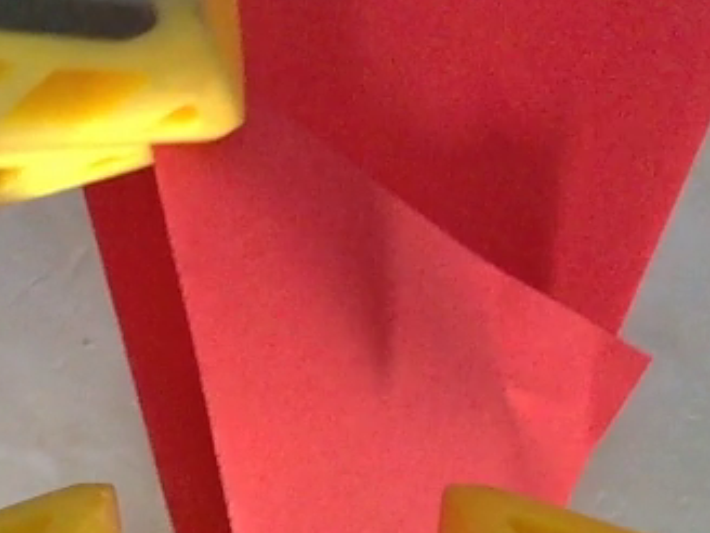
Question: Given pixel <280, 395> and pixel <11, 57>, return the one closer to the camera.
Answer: Pixel <11, 57>

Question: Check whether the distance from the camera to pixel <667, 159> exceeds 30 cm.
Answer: No

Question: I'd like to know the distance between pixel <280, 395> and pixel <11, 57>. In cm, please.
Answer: 7.3 cm

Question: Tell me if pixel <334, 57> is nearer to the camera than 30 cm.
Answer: Yes

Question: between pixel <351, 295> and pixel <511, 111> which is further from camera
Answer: Pixel <511, 111>

